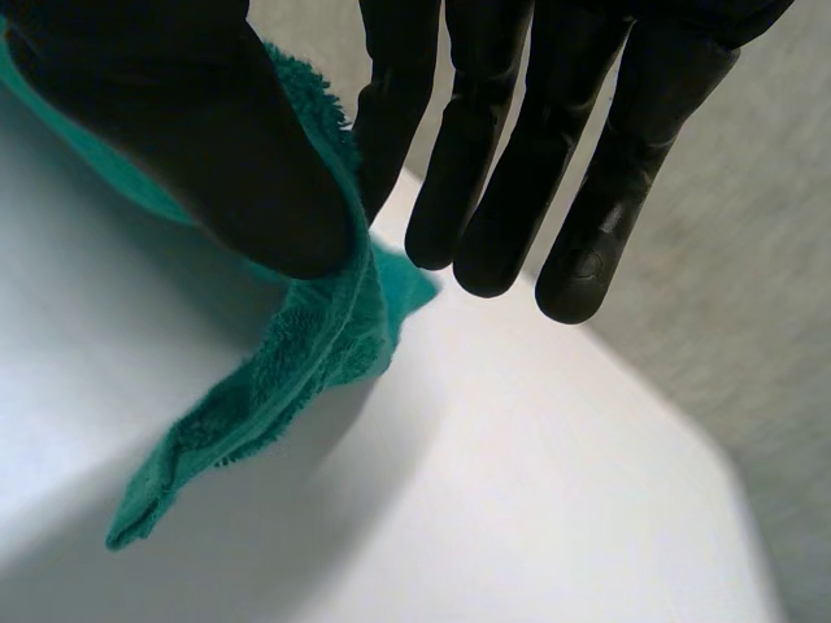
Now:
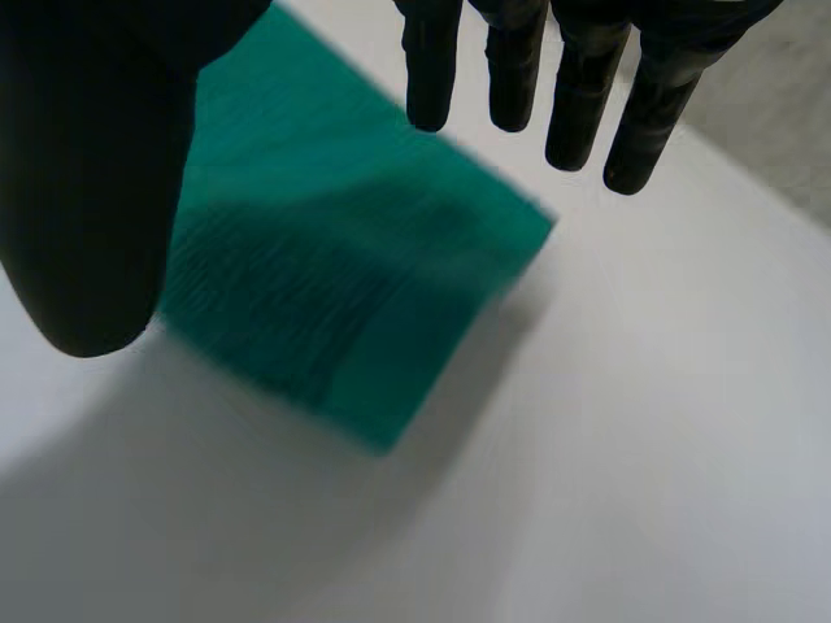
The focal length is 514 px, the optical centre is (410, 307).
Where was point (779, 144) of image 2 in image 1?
[650, 348]
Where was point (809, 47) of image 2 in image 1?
[667, 278]
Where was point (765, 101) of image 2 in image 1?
[638, 313]
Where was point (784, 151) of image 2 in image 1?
[654, 353]
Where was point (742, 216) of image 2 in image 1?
[619, 419]
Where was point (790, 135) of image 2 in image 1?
[658, 342]
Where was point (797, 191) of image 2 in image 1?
[666, 387]
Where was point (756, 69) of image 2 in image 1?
[630, 287]
